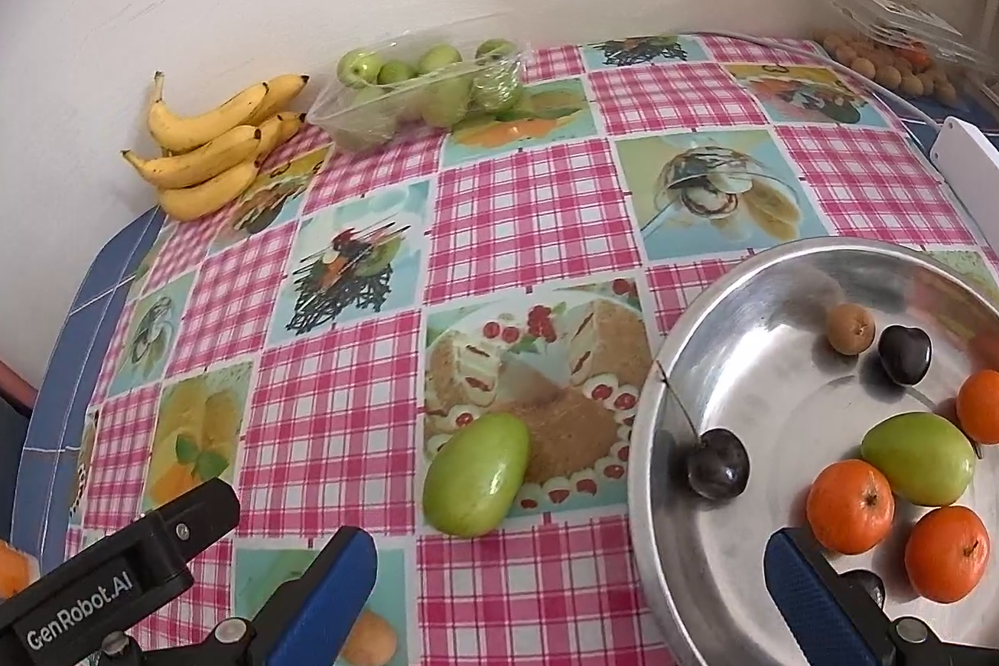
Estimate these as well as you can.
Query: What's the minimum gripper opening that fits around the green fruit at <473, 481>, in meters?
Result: 0.035 m
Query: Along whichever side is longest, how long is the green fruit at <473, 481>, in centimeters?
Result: 5.3 cm
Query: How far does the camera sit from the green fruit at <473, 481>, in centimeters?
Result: 17.3 cm
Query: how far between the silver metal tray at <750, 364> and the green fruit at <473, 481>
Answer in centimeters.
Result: 13.3 cm
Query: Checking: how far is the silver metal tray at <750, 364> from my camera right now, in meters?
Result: 0.205 m
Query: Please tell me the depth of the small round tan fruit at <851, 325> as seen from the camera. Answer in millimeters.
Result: 186 mm
